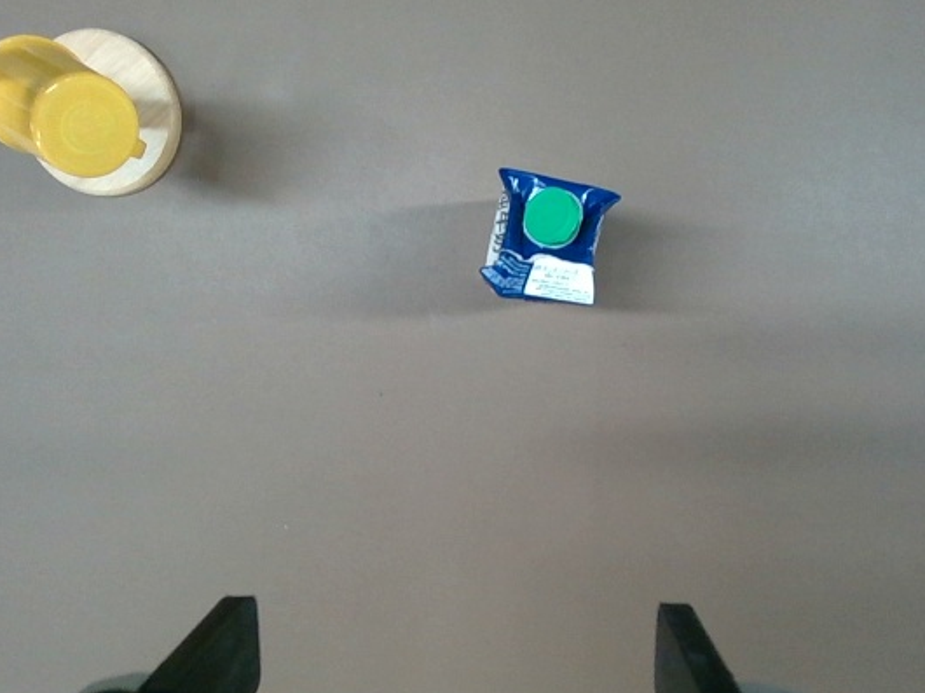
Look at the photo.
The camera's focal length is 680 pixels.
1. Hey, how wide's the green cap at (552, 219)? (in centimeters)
3.2
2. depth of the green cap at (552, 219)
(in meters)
0.371
